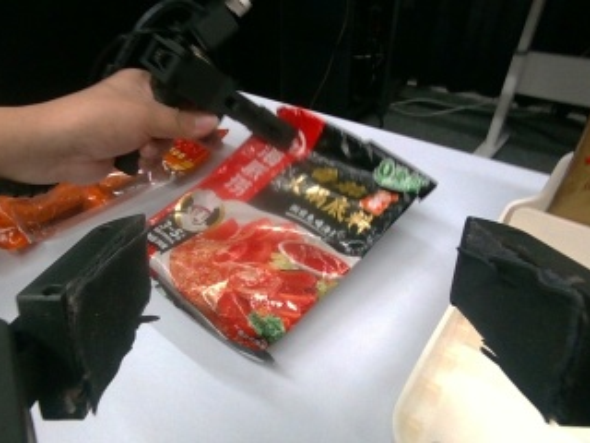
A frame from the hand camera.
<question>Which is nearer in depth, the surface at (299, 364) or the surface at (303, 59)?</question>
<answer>The surface at (299, 364).</answer>
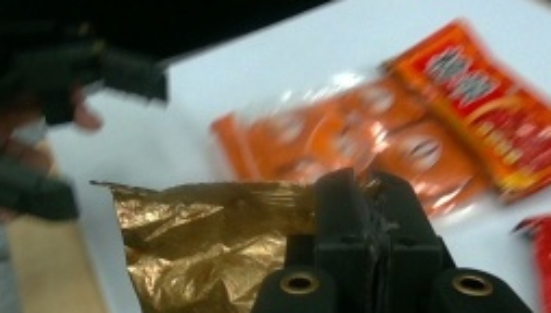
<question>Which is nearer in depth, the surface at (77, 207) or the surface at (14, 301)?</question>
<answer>The surface at (77, 207).</answer>
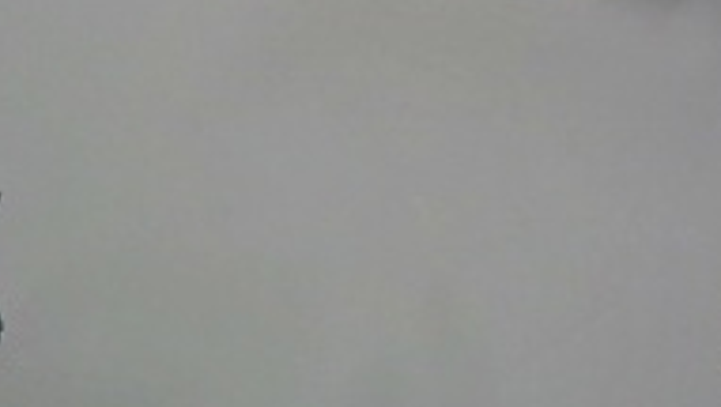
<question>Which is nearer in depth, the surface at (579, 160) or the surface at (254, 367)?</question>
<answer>The surface at (254, 367).</answer>
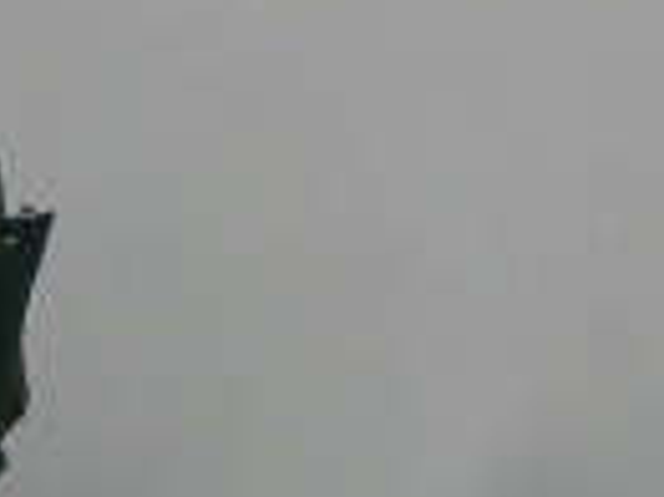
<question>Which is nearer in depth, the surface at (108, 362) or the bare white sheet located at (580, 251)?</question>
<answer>The surface at (108, 362).</answer>
